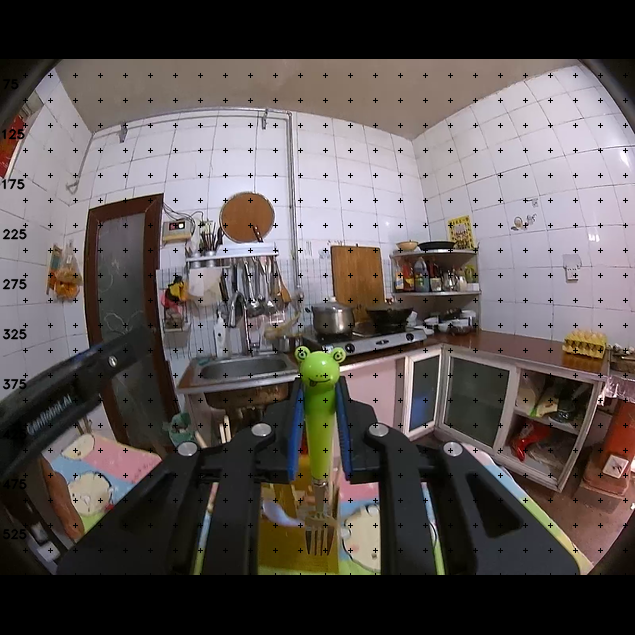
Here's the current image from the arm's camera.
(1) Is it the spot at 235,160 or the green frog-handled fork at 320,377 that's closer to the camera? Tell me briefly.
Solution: Going with the green frog-handled fork at 320,377.
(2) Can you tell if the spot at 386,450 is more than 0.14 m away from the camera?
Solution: No.
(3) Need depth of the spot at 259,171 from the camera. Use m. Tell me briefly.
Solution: Close to 1.49 m.
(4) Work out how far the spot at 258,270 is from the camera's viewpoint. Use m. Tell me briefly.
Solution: Looks like 1.50 m.
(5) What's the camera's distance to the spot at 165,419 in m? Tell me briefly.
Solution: 1.39 m or so.
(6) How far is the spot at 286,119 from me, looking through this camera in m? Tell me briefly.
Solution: About 1.49 m.
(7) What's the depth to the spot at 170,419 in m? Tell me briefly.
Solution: 1.40 m, roughly.
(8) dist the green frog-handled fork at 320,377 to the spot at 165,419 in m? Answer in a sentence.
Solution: The distance is about 1.82 m.
